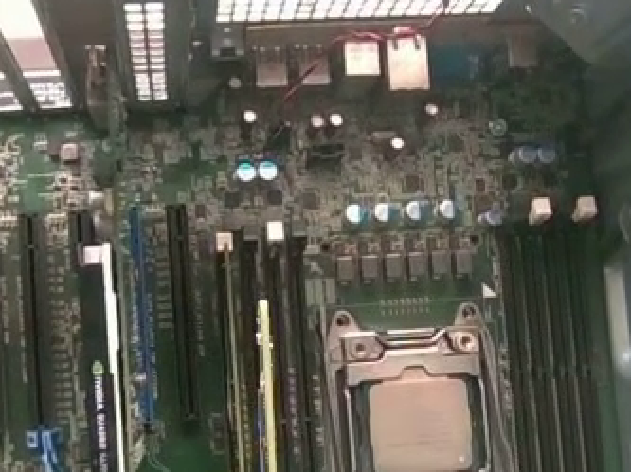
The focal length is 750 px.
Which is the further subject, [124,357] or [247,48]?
[247,48]

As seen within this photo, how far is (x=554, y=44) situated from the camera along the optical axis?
1.131ft

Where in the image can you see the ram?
(271, 450)

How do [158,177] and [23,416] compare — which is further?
[158,177]

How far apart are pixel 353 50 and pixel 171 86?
0.245 ft

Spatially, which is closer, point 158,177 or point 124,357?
point 124,357

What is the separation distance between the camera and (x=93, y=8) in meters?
0.23

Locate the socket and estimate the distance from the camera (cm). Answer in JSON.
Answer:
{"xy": [415, 435], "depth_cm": 31.4}

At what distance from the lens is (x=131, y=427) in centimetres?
23.7

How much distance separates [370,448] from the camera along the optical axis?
0.31 m

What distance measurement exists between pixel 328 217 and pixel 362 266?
2.6 cm

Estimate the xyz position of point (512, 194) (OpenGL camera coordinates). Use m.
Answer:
(0.086, 0.017, -0.346)

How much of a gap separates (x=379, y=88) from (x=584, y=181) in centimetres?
10.4

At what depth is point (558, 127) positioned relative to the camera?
35.7 centimetres

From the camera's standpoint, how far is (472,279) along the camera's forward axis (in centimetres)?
33.8

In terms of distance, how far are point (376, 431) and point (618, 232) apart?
136 millimetres

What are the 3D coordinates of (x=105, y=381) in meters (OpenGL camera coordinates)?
(-0.068, -0.047, -0.236)

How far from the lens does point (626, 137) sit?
33.4 cm

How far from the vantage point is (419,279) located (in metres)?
0.33
